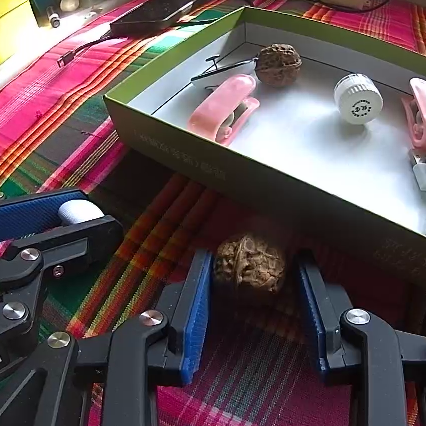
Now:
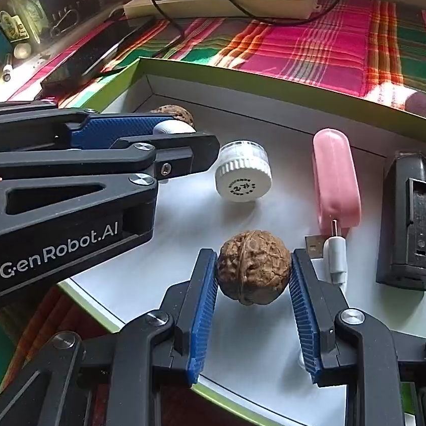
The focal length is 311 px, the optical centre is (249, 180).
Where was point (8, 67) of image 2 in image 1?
[55, 16]
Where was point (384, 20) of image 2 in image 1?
[422, 21]
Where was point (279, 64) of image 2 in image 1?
hidden
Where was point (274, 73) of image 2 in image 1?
hidden
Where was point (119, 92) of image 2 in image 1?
[224, 30]
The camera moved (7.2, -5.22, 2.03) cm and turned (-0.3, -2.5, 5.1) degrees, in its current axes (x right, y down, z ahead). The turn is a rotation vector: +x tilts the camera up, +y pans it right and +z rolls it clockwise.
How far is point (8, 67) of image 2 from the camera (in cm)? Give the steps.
In image 1: (55, 16)
Lens distortion: too large to triangulate
Estimated depth ≈ 34.9 cm
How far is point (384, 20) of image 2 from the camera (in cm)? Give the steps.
In image 1: (422, 21)
Lens distortion: too large to triangulate
Estimated depth ≈ 29.8 cm
